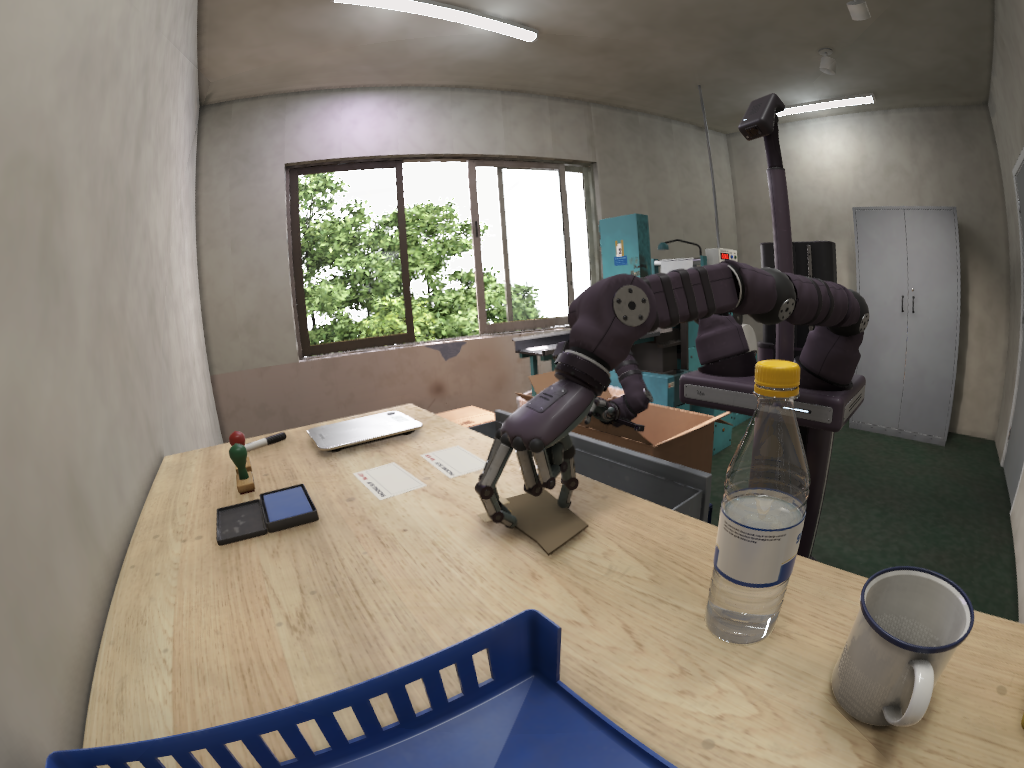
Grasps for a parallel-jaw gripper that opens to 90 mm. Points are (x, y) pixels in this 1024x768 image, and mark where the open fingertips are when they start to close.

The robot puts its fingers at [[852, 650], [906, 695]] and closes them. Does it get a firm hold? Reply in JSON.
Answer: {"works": false, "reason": "too_narrow"}

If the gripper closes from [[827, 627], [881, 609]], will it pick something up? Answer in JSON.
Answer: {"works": false, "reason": "finger_hits_object"}

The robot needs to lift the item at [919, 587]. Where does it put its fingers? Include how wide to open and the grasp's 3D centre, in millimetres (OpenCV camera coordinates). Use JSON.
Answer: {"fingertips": [[835, 632], [939, 690]], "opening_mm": 90, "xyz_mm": [232, 171, 167]}

